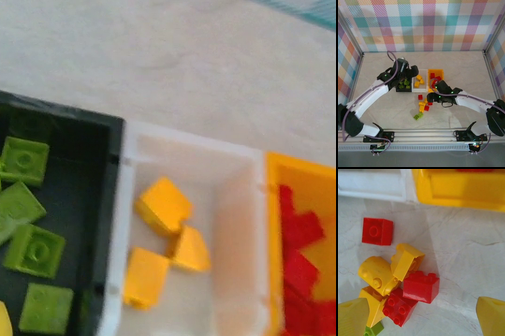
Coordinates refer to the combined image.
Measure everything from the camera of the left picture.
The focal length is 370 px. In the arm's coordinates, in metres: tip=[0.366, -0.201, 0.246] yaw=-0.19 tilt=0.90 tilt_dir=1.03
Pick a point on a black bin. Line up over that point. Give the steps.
Black bin: at (27, 105)
Where the gripper would land: (91, 322)
Gap right in the image ≈ -0.056 m
Gap up in the image ≈ 0.139 m
Image right, in the arm's axes = (cos(yaw), sin(yaw)) = (cos(-0.19), sin(-0.19)) = (0.982, -0.189)
Image up, in the arm's axes = (-sin(yaw), cos(yaw)) = (0.189, 0.982)
Move = gap right × image right + gap up × image up = -0.056 × (0.982, -0.189) + 0.139 × (0.189, 0.982) = (-0.029, 0.147) m
Target = tip + move = (0.366, -0.201) + (-0.029, 0.147) = (0.337, -0.054) m
Distance to move = √((-0.029)² + 0.147²) = 0.150 m
Lined up before the move (within 0.02 m)? 0.150 ≥ 0.02, so no
